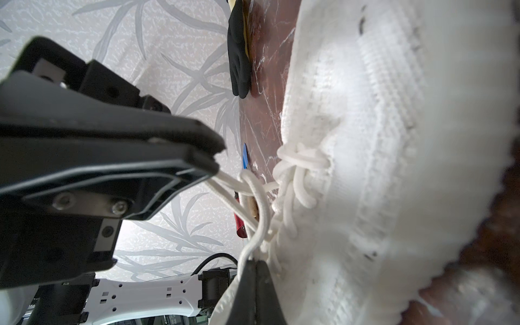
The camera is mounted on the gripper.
**Question:** Treated as a south-up map, would the black glove near 237,46 lie to the south of the shoe near 399,131?
**Answer:** yes

**Question:** If both were the same real size, which would look smaller in the photo: the black glove near 237,46 or the shoe near 399,131?
**Answer:** the black glove

**Question:** Measuring distance in pixels from the image's bottom edge, which of the black glove near 237,46 or the shoe near 399,131 is farther?
**Answer:** the black glove

**Question:** Should the photographer's focus distance for the black glove near 237,46 be set nearer or farther compared with that for the shoe near 399,131?
**Answer:** farther

**Question:** Would sliding the shoe near 399,131 a little rightward in the image bring it nearer to the black glove near 237,46?
**Answer:** no

**Question:** If this photo were mirrored left-to-right, would the shoe near 399,131 then appear to the left of the black glove near 237,46?
**Answer:** yes

